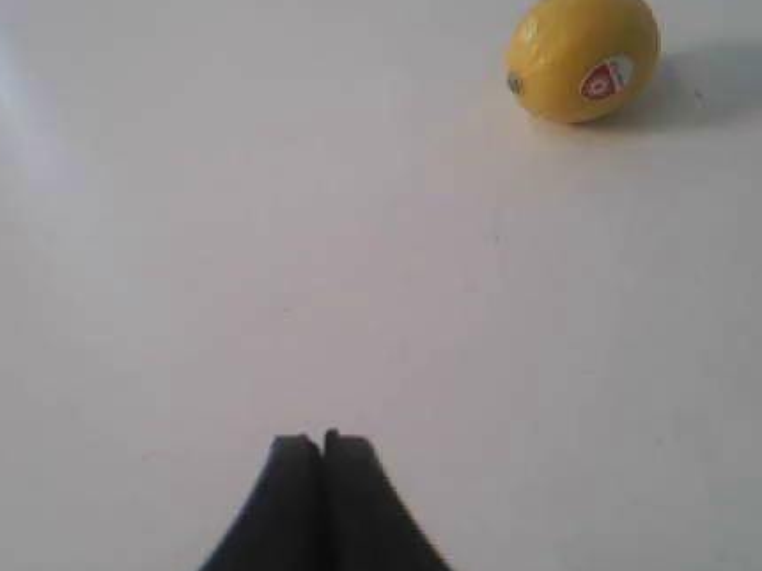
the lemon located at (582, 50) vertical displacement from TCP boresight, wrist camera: Up by 31 mm
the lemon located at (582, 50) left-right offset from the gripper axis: Right by 105 mm
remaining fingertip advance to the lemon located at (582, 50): 251 mm
